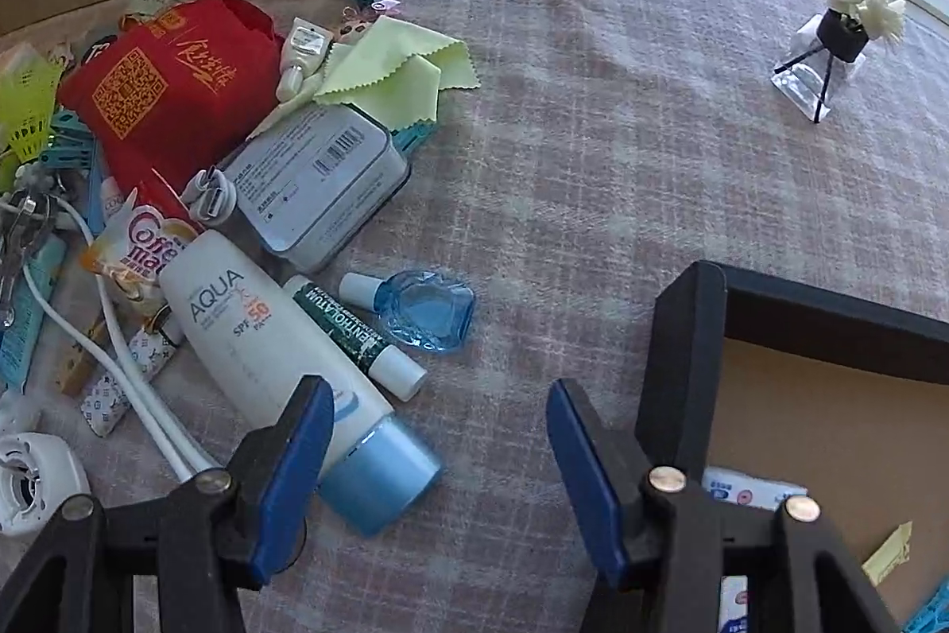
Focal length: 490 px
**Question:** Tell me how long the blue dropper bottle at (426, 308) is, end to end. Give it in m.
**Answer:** ~0.056 metres

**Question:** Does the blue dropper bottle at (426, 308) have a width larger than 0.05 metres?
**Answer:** no

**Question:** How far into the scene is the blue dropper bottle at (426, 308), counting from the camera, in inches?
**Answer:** ~7.6 inches

